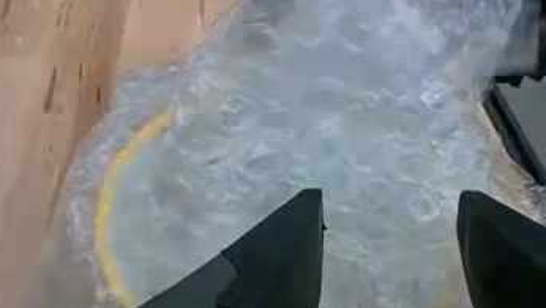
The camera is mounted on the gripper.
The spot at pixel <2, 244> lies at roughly 8.8 in from the camera.
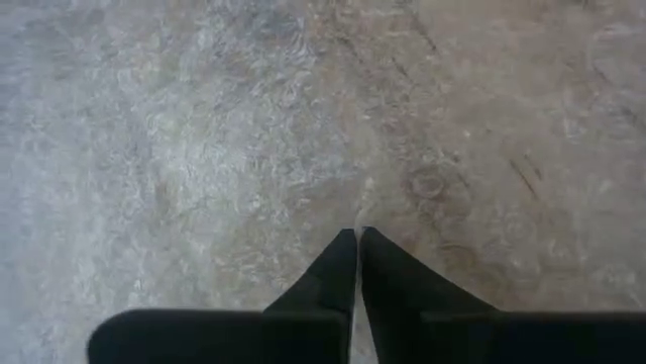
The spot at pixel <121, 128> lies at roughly 5.8 in from the camera.
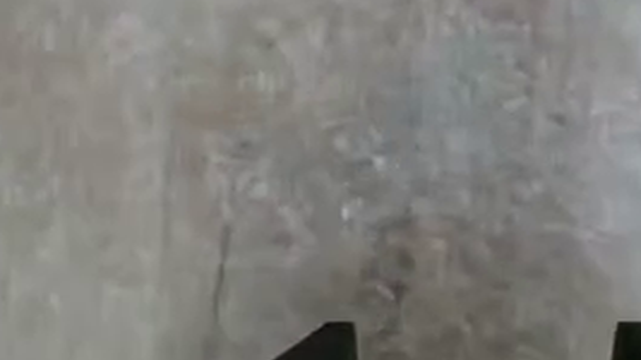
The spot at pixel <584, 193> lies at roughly 4.9 in from the camera.
